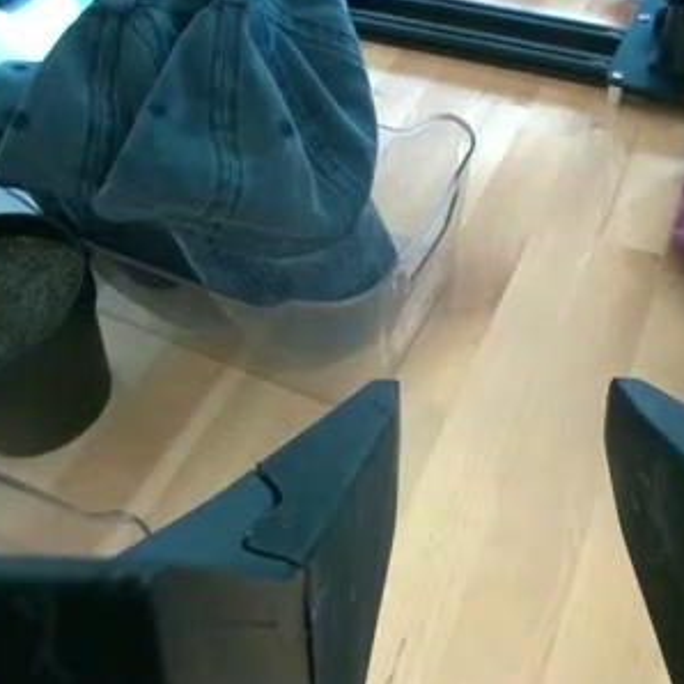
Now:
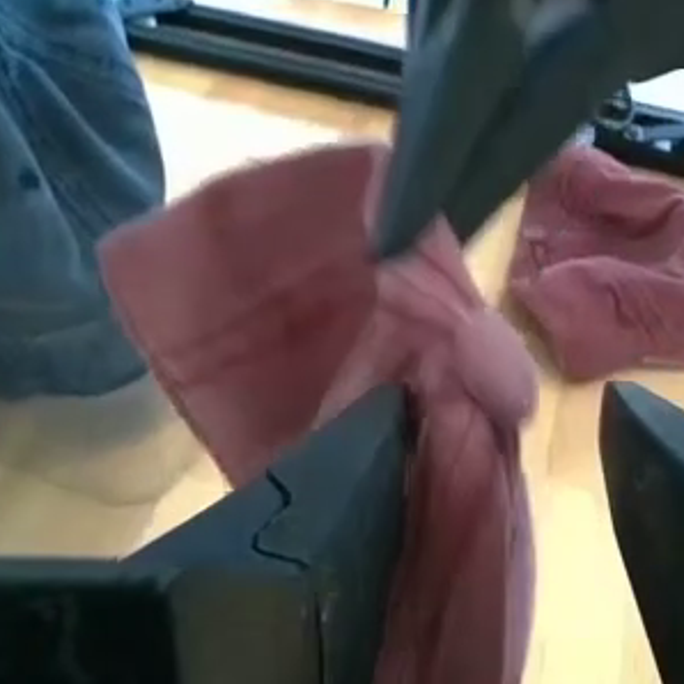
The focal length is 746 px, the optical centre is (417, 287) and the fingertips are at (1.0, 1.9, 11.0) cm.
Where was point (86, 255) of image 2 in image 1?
[321, 193]
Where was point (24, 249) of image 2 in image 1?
[282, 183]
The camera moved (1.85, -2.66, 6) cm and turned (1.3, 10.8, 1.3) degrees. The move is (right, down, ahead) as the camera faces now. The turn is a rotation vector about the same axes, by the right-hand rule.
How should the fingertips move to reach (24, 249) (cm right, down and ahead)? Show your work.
Match in image 1: (282, 183)
Lens distortion: small
With the camera's turn undone = (282, 183) rotated by (-1.3, -10.8, -1.3) degrees = (128, 200)
Shift in x = 128 - 24 = 104 px
Pixels from centre = 128 - 417 = -289 px
Depth = (focal length · move right - pixels from centre · move ahead) / shift = (746 · 1.85 - (-289) · 6) / 104 = (1380.1 - (-1734)) / 104 = 3114.1 / 104 = 29.9 cm
Right of the camera ≈ -15.9 cm
Down from the camera ≈ -1.6 cm
From the fingertips = (right, down, depth) - fingertips = (-15.9, -1.6, 29.9) - (1.0, 1.9, 11.0) = (-16.9, -3.5, 18.9) cm
Is that point where the fingertips would close? no
